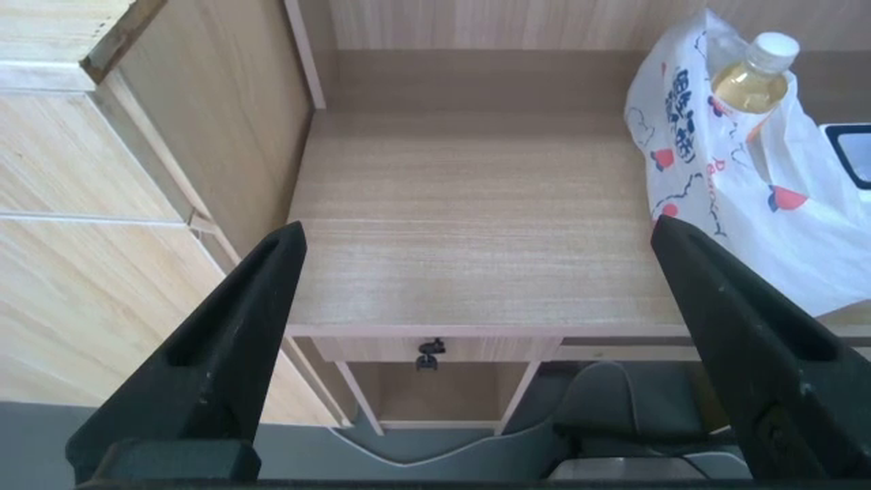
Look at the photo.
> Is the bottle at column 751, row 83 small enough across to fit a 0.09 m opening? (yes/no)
yes
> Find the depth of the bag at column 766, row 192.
31.6 cm
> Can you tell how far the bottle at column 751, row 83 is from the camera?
38.2 cm
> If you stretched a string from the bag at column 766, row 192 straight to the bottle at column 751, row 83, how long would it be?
12.8 cm
